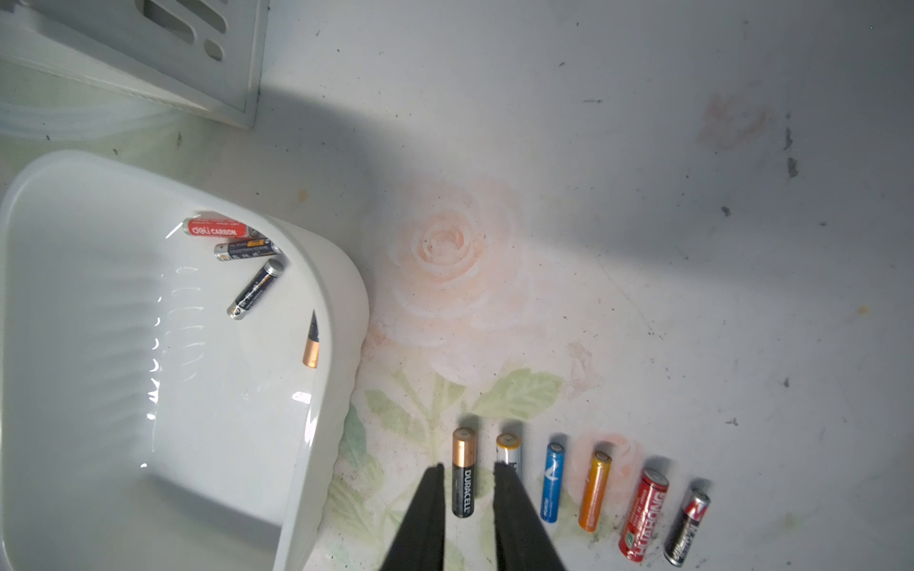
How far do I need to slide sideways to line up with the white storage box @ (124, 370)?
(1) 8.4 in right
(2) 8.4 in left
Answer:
2
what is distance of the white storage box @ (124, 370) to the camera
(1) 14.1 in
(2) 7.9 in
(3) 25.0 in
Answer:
2
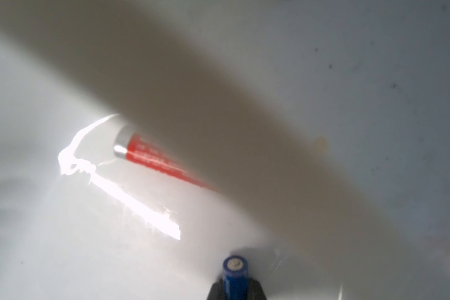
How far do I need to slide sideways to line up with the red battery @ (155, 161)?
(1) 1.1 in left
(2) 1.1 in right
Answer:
1
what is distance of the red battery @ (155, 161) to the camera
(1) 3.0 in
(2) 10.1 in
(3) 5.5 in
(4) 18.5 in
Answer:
1
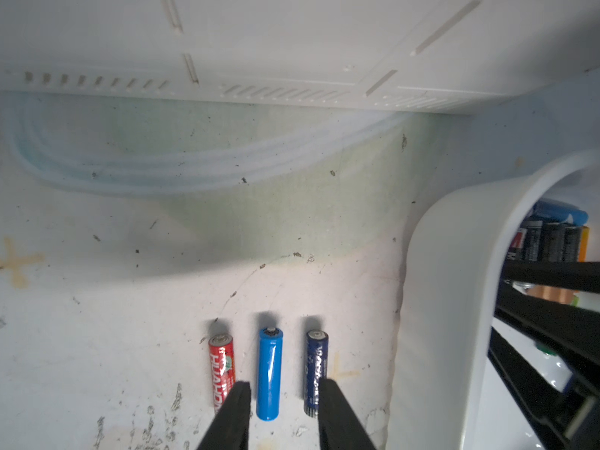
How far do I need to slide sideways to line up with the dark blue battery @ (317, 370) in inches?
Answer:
0.7 in right
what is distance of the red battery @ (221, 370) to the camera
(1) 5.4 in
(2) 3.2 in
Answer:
1
